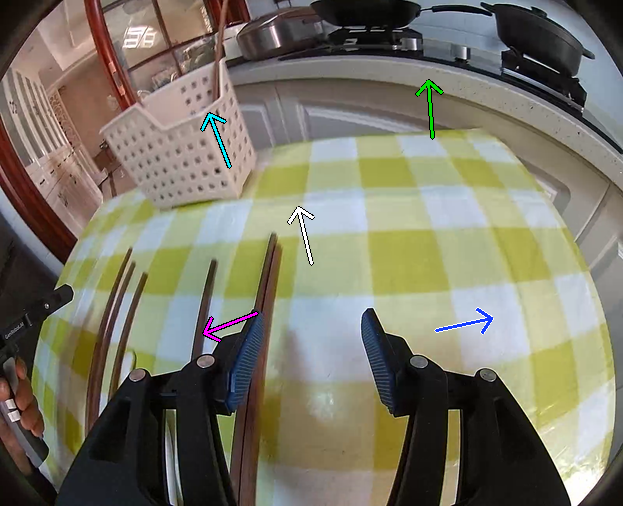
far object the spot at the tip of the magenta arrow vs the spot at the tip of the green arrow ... The spot at the tip of the green arrow.
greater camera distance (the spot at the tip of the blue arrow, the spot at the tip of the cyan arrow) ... The spot at the tip of the cyan arrow.
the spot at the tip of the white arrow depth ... 8.9 inches.
